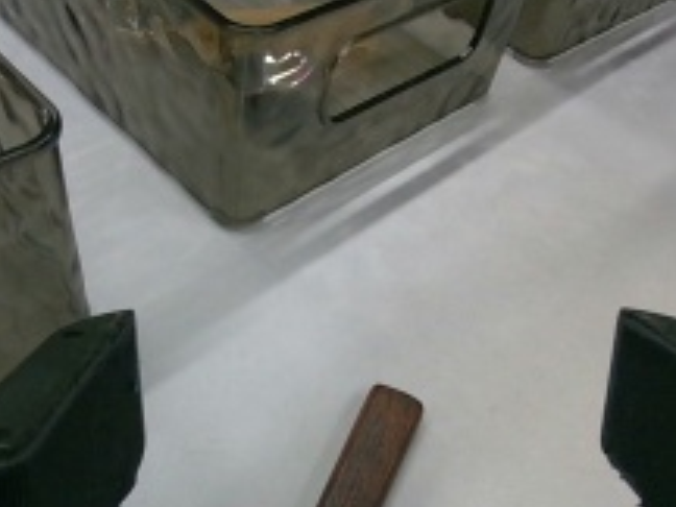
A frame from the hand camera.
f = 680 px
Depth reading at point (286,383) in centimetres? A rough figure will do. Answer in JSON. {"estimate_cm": 20}
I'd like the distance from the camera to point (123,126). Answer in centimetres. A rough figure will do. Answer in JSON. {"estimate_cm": 25}
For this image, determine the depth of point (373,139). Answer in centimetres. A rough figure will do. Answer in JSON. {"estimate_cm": 26}
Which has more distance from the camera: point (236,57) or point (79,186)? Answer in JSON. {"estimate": "point (79,186)"}
